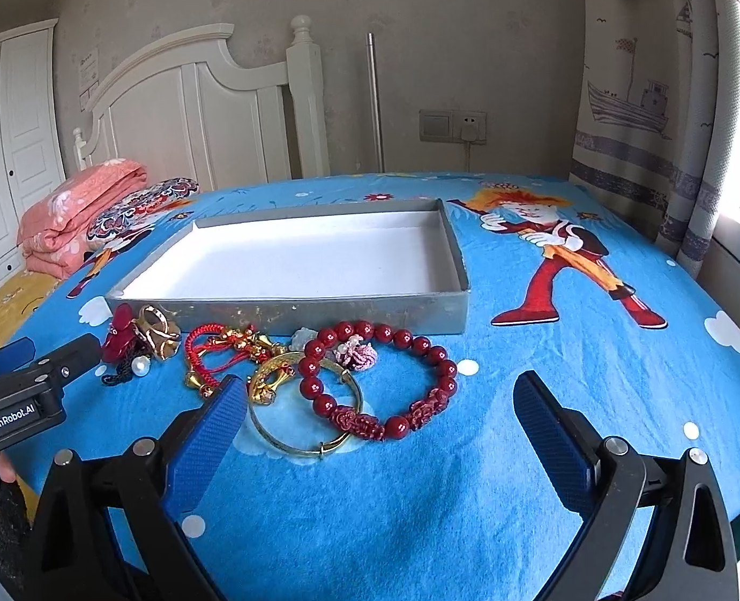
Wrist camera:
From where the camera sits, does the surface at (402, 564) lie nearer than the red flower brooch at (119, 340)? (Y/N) Y
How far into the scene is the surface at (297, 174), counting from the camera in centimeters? 91.7 centimeters
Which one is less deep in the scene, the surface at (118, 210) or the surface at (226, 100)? the surface at (118, 210)
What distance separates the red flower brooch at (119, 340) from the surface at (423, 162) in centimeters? 82.4 centimeters
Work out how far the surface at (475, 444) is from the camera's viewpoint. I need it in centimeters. 13.9 centimeters
